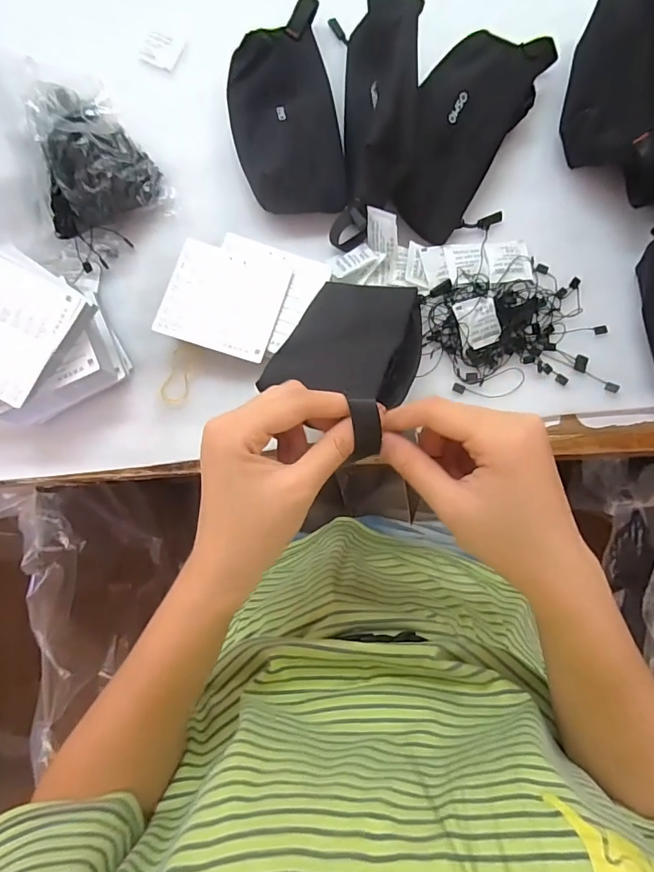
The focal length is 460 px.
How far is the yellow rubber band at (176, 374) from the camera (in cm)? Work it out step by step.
Opposite edges: (183, 348), (164, 402)
Actual size ≈ 5.2 cm
Size in pixels = √((183 − 164)² + (402 − 348)²) = 57 px
Distance = focal length × actual size ÷ size in pixels = 460 × 5.2 ÷ 57 = 42.0 cm
